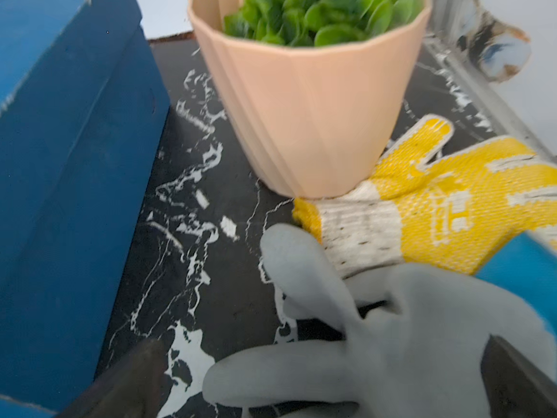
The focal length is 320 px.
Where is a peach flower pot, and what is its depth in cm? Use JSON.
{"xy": [313, 103], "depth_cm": 15.9}
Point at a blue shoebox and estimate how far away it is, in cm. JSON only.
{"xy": [20, 93], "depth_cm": 13.6}
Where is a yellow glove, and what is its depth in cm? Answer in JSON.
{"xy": [438, 214], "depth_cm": 21.1}
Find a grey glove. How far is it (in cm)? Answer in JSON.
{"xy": [396, 378], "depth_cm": 14.4}
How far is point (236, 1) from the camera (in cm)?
21.7
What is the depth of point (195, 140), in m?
0.285
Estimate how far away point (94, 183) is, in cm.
18.5
